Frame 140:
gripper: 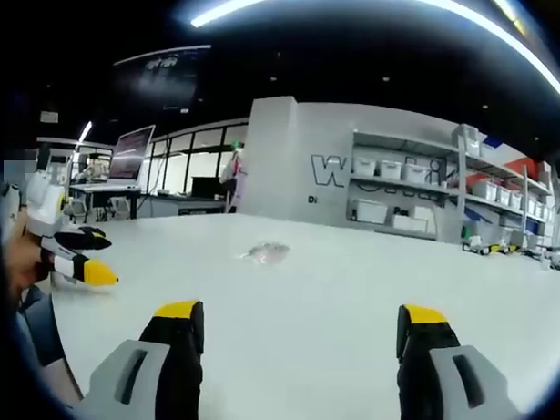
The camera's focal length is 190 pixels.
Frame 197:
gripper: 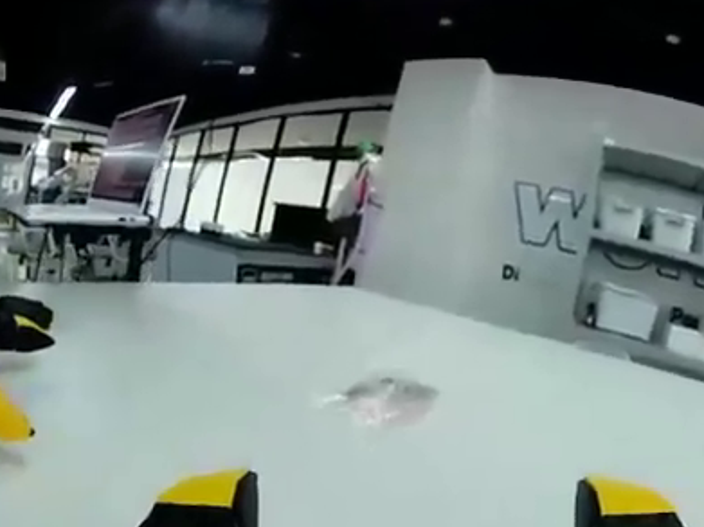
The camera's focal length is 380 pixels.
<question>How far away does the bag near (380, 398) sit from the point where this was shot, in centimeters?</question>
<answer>36.4 cm.</answer>
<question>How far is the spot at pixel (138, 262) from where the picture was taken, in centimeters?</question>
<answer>81.3 cm.</answer>
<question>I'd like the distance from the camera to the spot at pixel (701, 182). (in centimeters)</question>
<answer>165.7 cm.</answer>
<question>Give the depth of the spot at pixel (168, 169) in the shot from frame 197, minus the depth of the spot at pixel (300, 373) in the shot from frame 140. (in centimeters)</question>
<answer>557.8 cm.</answer>
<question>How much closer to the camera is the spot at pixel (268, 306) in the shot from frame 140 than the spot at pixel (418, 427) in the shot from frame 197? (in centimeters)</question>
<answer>10.0 cm.</answer>
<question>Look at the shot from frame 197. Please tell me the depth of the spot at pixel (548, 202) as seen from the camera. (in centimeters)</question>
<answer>249.7 cm.</answer>
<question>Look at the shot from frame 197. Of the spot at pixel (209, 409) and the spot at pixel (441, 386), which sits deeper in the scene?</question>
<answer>The spot at pixel (441, 386).</answer>
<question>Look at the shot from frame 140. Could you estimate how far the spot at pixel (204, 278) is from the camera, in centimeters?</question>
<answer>27.2 cm.</answer>
